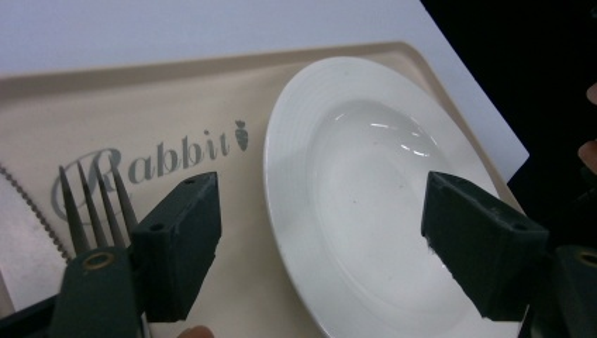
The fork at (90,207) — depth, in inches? About 5.1 inches from the camera.
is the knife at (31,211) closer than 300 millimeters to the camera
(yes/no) Yes.
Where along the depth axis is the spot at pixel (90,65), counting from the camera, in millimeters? The depth is 158 millimeters.
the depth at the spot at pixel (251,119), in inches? I'd estimate 7.6 inches.
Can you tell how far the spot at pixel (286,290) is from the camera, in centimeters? Looks like 16.3 centimeters.
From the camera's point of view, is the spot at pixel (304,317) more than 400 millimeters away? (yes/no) No.
